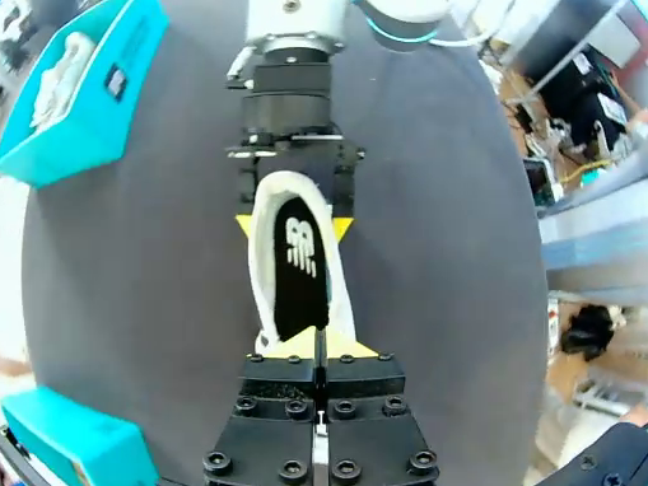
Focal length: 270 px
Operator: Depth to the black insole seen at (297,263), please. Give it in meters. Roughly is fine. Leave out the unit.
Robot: 0.27
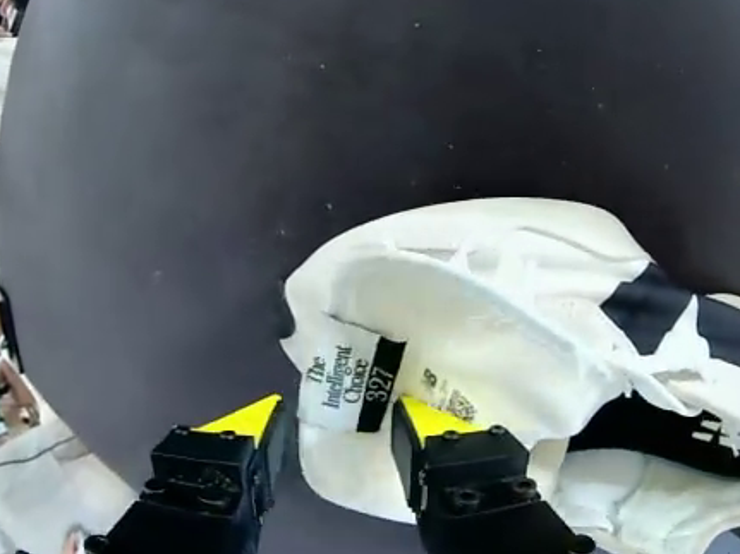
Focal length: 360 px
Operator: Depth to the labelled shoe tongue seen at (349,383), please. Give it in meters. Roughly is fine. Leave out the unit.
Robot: 0.11
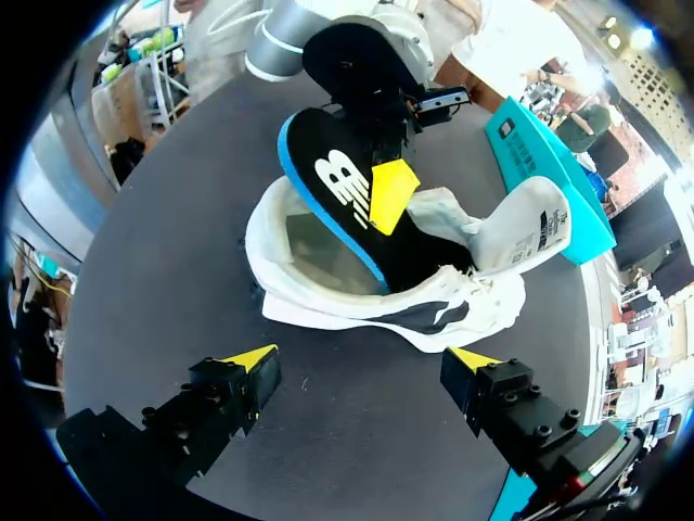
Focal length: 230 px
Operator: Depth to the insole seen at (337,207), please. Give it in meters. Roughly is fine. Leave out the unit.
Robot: 0.10
